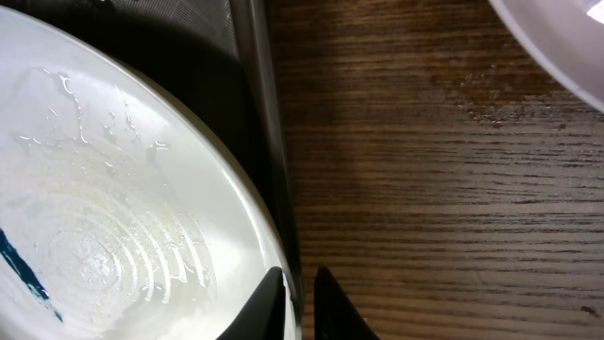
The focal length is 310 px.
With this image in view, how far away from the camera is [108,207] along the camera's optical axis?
0.367 ft

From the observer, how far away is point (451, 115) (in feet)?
0.285

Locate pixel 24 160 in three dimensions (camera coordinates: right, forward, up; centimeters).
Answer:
(-9.8, 10.8, 0.3)

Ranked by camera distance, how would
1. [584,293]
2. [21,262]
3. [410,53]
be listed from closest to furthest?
1. [410,53]
2. [584,293]
3. [21,262]

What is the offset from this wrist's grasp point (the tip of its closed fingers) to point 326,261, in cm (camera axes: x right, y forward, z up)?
(1.1, 2.6, -0.1)

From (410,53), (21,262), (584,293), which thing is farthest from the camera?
(21,262)

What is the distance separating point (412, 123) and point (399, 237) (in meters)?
0.043

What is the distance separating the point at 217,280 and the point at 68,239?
0.206 ft

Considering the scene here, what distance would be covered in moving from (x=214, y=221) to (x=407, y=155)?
2.69 inches

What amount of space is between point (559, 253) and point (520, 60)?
0.068 meters

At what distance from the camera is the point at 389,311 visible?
5.01 inches

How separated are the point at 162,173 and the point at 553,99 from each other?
0.117m

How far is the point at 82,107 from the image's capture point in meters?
0.096

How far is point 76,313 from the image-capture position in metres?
0.138

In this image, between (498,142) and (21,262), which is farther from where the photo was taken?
(21,262)

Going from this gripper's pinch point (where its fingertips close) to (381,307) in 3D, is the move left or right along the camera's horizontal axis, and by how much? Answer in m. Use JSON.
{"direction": "right", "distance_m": 0.035}

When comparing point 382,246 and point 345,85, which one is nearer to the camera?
point 345,85

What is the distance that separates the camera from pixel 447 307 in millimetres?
121

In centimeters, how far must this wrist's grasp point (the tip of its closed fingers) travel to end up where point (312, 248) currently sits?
2.4

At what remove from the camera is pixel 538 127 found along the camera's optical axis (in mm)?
85

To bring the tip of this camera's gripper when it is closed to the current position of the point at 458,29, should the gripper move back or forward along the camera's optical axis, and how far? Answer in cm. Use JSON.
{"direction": "back", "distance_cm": 1.8}

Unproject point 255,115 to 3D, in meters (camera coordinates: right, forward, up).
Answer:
(-0.014, 0.096, 0.017)

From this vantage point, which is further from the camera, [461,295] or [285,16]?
[461,295]

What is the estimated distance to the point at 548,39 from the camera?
69mm

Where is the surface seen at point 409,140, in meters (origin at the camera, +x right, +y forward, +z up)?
(0.033, 0.092, 0.009)

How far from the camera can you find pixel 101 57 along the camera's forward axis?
0.294 ft

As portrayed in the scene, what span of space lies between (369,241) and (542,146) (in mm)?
61
